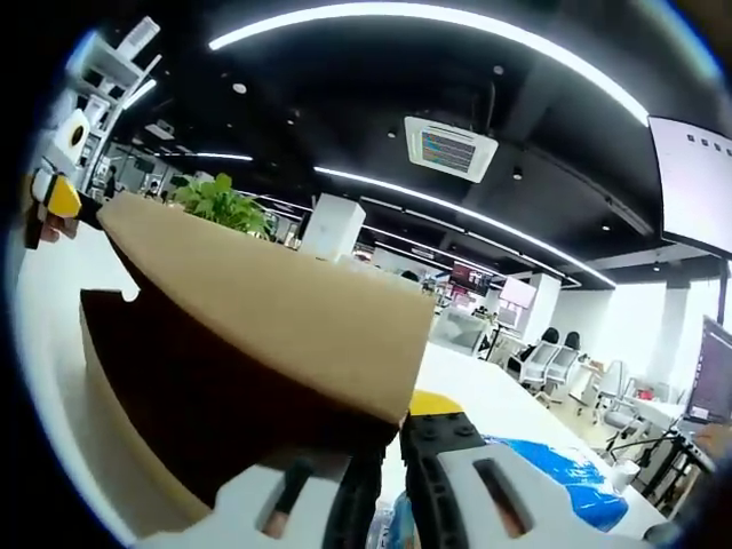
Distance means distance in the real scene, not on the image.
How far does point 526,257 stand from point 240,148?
6.71 meters

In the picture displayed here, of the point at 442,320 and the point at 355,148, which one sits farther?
the point at 355,148

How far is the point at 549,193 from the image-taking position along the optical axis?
2.56 m

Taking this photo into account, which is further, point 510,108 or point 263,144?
point 263,144

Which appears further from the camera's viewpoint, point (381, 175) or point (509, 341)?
point (381, 175)

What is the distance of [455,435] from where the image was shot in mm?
66

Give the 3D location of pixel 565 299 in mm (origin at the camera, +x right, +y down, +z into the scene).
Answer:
(4564, 512, 4871)

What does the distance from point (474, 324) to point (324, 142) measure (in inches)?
129.24

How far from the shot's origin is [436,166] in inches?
107.45

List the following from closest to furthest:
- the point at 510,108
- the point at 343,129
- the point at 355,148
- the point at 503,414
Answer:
the point at 503,414
the point at 510,108
the point at 343,129
the point at 355,148

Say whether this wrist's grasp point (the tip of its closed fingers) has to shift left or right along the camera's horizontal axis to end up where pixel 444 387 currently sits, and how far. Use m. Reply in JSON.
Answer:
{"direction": "right", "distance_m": 0.132}

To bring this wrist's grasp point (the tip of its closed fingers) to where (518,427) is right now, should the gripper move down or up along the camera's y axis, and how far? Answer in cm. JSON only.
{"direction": "down", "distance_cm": 26.6}

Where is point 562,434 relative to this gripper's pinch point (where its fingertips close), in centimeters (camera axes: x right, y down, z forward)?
(40.7, 31.4, 23.6)

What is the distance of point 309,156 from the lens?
3753 mm

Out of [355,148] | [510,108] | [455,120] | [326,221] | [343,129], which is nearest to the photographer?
[510,108]

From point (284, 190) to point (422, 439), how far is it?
6095mm

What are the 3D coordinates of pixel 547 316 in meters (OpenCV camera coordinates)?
(3.944, 0.912, 4.894)

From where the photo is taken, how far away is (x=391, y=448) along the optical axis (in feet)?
0.82

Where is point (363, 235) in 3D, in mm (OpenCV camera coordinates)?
(-537, -1036, 5609)

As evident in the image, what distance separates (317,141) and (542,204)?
3.54 m

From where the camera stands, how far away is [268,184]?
16.303 ft

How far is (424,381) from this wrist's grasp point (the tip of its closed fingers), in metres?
0.46

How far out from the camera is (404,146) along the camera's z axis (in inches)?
111.79

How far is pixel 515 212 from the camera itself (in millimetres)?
3441

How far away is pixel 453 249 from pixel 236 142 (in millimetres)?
5290

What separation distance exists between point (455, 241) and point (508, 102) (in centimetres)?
392.1

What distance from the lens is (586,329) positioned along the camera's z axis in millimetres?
3797
